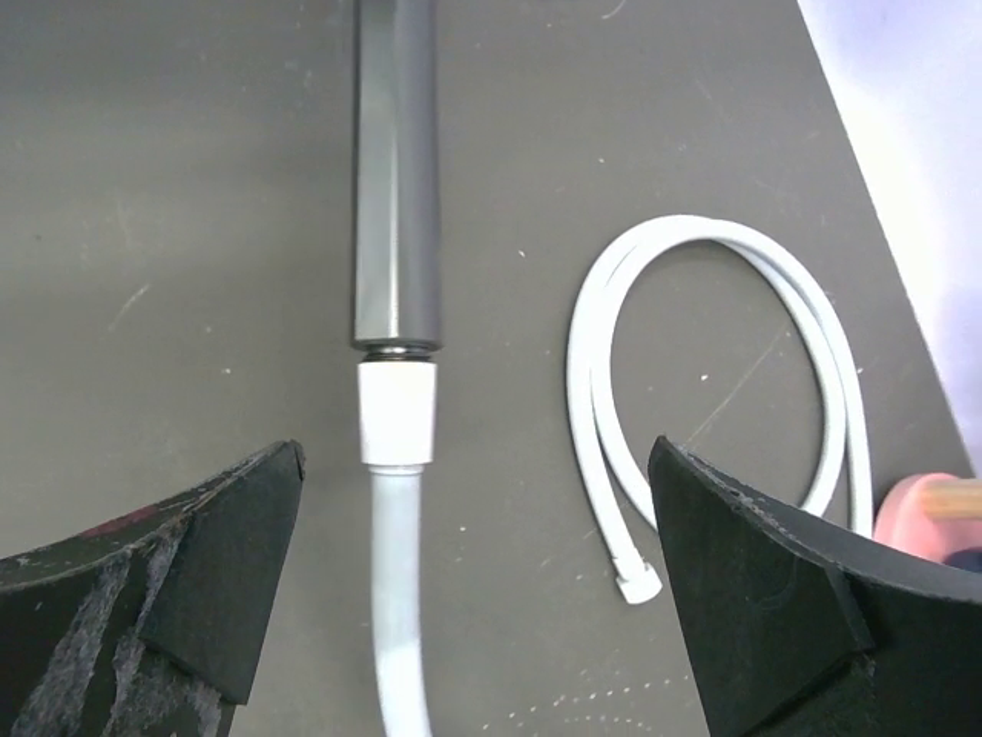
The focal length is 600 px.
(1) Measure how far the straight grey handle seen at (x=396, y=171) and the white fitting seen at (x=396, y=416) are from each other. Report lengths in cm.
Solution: approx 6.8cm
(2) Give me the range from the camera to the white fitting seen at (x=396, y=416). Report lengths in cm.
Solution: The depth is 16.3cm.
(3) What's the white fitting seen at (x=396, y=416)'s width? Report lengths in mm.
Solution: Maybe 21mm.
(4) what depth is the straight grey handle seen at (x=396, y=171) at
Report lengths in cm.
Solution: Looks like 16.6cm.
